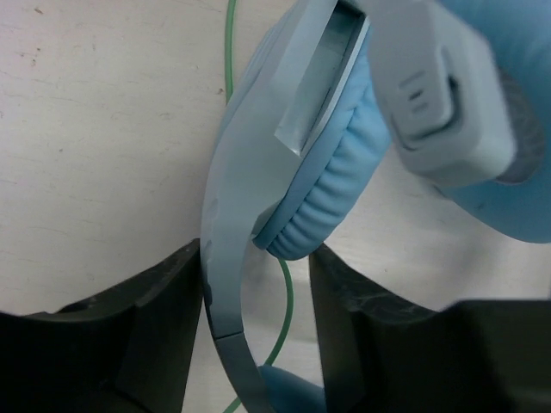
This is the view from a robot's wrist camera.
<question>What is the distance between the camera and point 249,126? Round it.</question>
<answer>About 4 in.</answer>
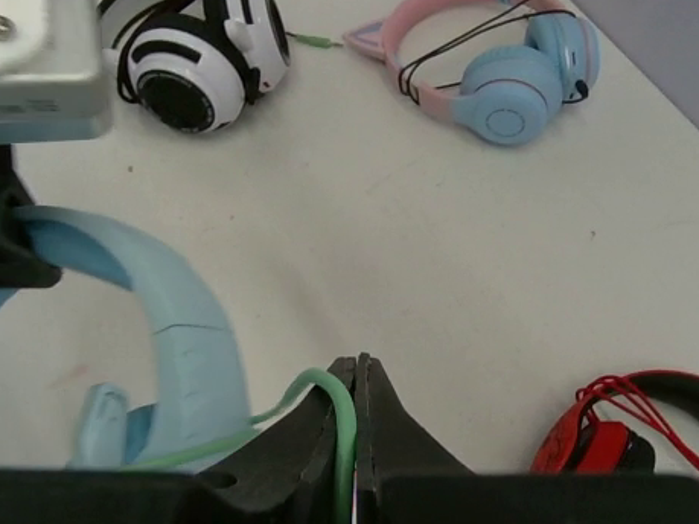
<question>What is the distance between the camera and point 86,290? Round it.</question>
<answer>About 19 in.</answer>
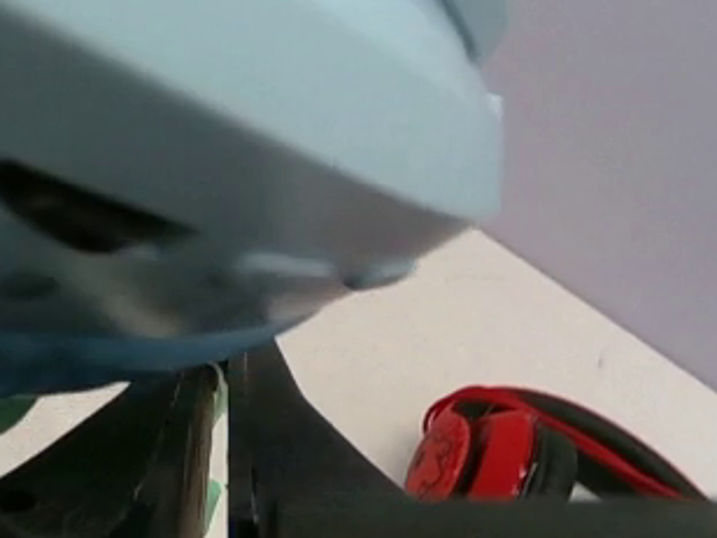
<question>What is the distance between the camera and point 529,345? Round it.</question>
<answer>About 25 in.</answer>
